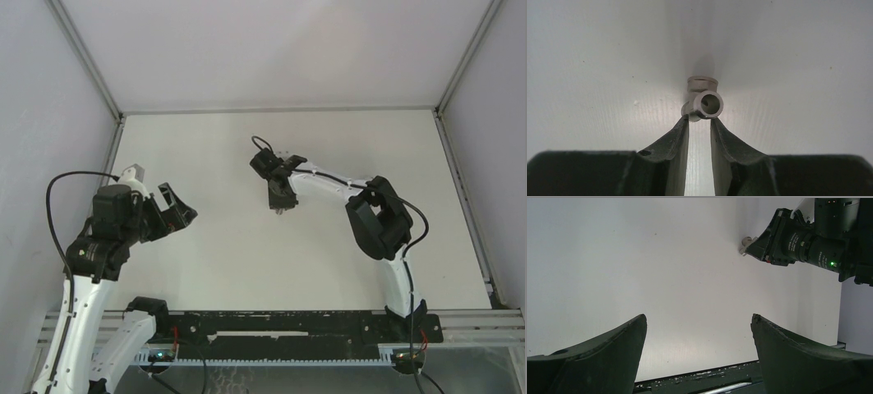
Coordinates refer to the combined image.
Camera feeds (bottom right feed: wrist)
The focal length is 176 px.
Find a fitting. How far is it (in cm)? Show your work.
Pixel: (745, 242)
Opposite edges: (739, 253), (751, 237)
Size in the image = sqrt((751 - 739)^2 + (253 - 237)^2) = 20 px
Real size: about 5.0 cm
Distance = focal length * real size / size in the image = 176 * 5.0 / 20 = 44.0 cm
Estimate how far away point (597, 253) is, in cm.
29.3
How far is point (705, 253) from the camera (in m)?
0.395
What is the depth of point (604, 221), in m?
0.295
